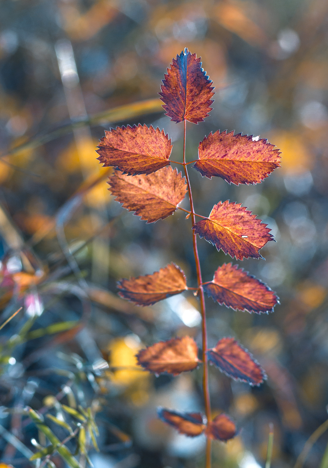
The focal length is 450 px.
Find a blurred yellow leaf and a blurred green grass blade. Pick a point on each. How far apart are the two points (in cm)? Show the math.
Blurred yellow leaf: at (125, 360), depth: about 17.6 cm
Blurred green grass blade: at (95, 120), depth: about 15.8 cm
Gap across the image: about 9.1 cm
Depth gap = 17.6 - 15.8 = 1.8 cm
Straight-line distance = sqrt(gap across the image^2 + depth gap^2) = sqrt(9.1^2 + 1.8^2) = 9.3 cm
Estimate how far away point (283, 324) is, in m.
0.212
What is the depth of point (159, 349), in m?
0.101
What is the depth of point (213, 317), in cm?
20.5
